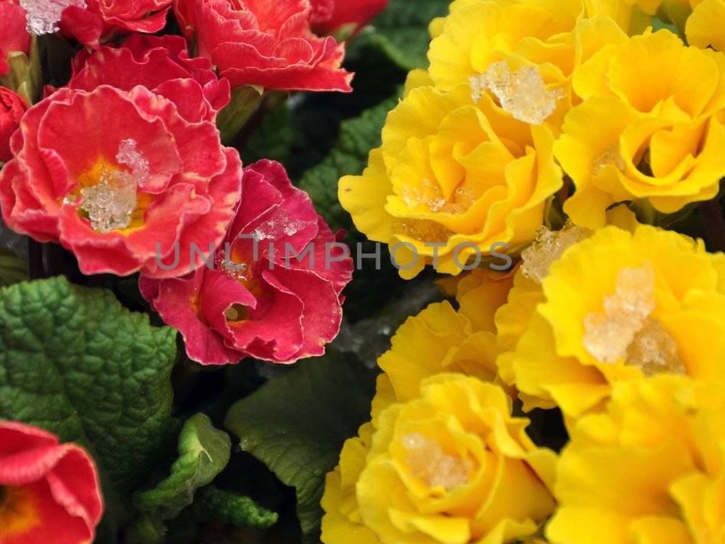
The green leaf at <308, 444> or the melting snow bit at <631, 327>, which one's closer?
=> melting snow bit
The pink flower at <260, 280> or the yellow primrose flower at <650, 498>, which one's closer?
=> yellow primrose flower
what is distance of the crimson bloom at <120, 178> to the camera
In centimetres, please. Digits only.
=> 25.1
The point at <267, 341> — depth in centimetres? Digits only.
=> 25.9
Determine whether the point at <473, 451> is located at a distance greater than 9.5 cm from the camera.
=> yep
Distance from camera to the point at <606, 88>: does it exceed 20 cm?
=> yep
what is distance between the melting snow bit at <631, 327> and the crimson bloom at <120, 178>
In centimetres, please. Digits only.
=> 7.7
